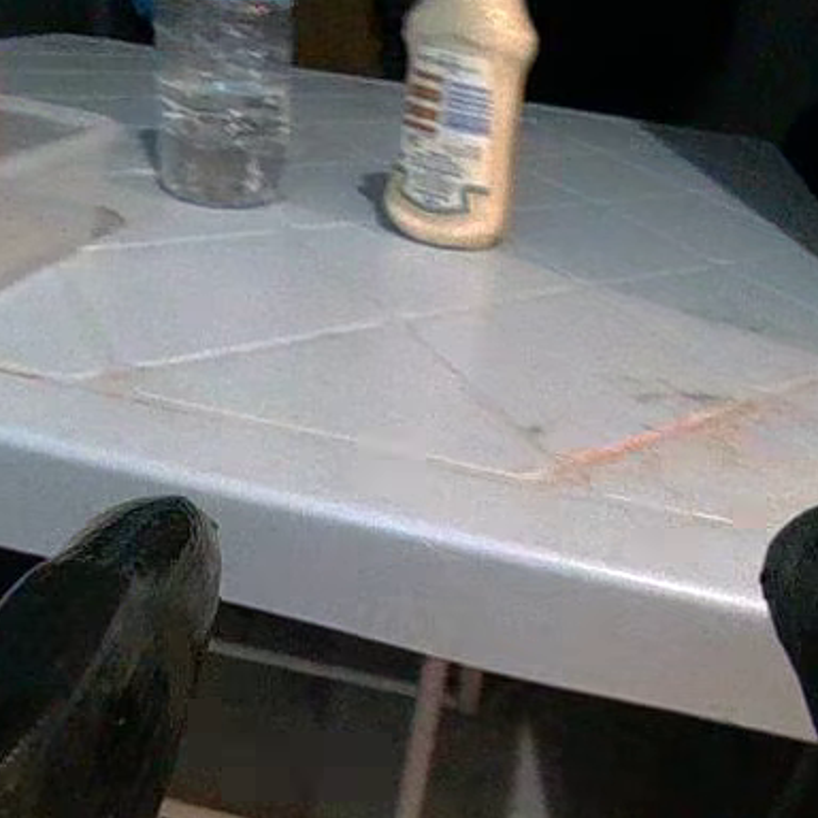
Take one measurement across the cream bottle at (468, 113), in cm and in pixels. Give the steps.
Physical size ≈ 5.2 cm
Edge pixels: (403, 105), (519, 120)
Size in the image = √((519 − 403)² + (120 − 105)²) = 117 px
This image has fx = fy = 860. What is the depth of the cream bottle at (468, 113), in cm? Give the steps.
Distance from the camera = focal length × physical size ÷ size in the image = 860 × 5.2 ÷ 117 = 38.2 cm
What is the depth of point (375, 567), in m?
0.222
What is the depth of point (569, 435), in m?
0.259
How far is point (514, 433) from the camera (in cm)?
25.6
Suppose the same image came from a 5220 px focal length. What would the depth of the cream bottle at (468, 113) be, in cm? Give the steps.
Distance from the camera = focal length × physical size ÷ size in the image = 5220 × 5.2 ÷ 117 = 232.0 cm
